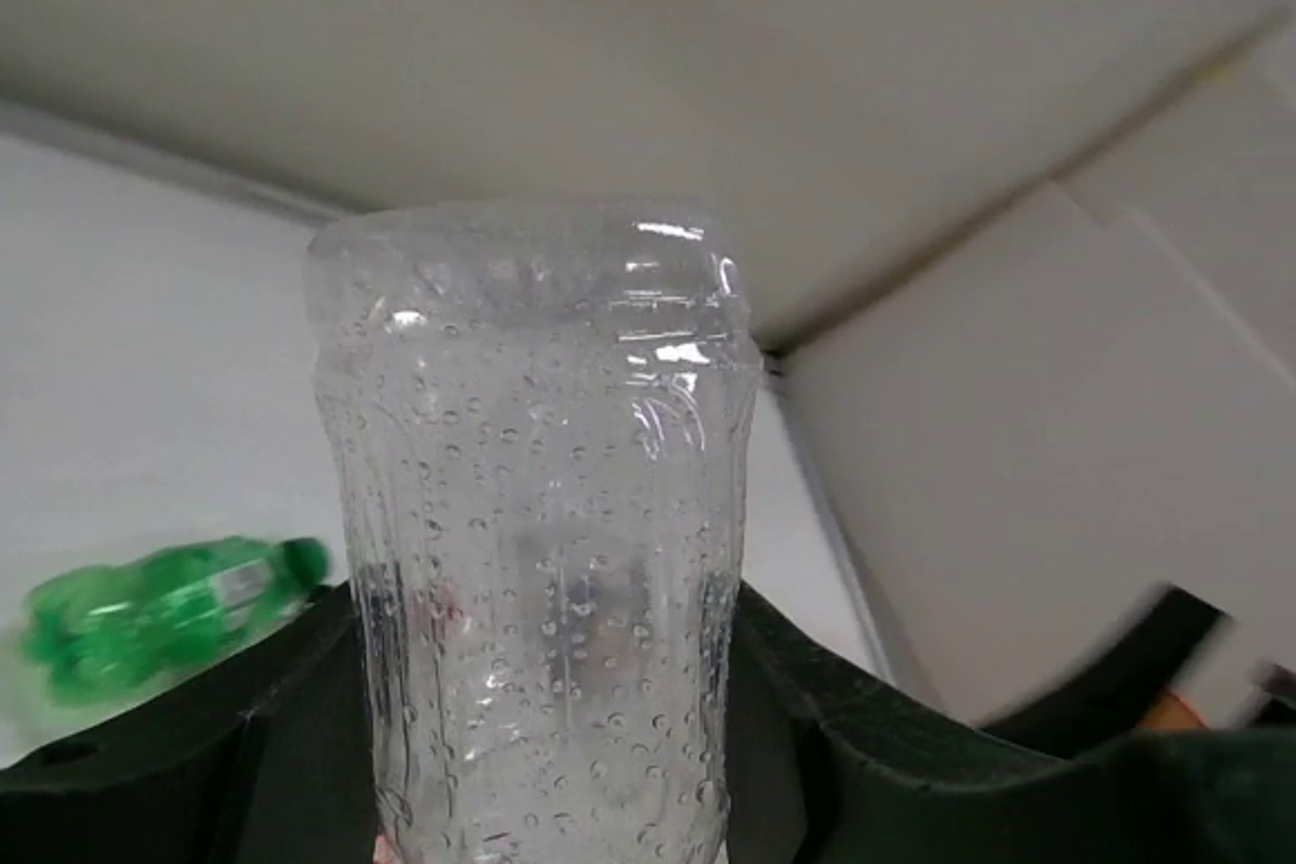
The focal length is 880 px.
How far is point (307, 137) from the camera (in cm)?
64.8
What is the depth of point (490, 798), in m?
0.143
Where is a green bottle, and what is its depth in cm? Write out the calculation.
Pixel: (155, 610)
Opposite edges: (25, 651), (322, 583)
Size in the image = √((322 − 25)² + (651 − 583)²) = 305 px
Physical size ≈ 14.8 cm
Distance from the camera = focal length × physical size / size in the image = 880 × 14.8 / 305 = 42.7 cm
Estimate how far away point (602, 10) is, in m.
0.606
